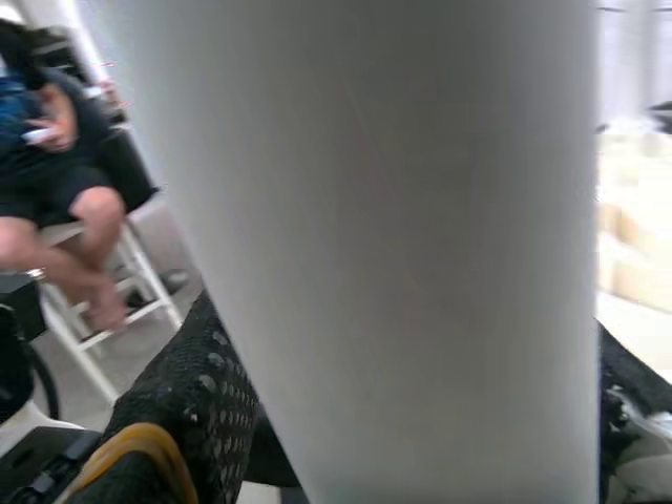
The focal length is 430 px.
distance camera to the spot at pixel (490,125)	4.4 centimetres
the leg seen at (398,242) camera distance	4.9 centimetres
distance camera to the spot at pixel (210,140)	4.8 centimetres
